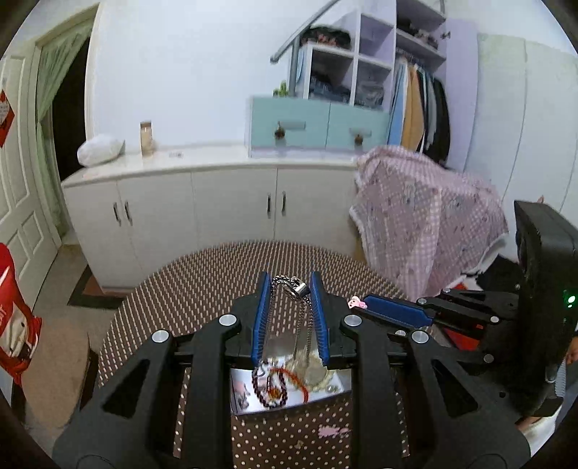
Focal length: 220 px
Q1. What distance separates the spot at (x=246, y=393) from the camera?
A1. Approximately 21.7 centimeters

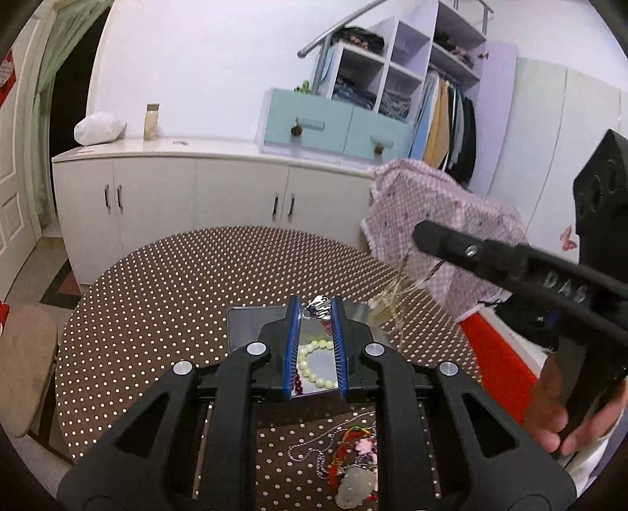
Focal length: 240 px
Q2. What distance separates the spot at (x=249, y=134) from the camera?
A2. Approximately 122.1 centimeters

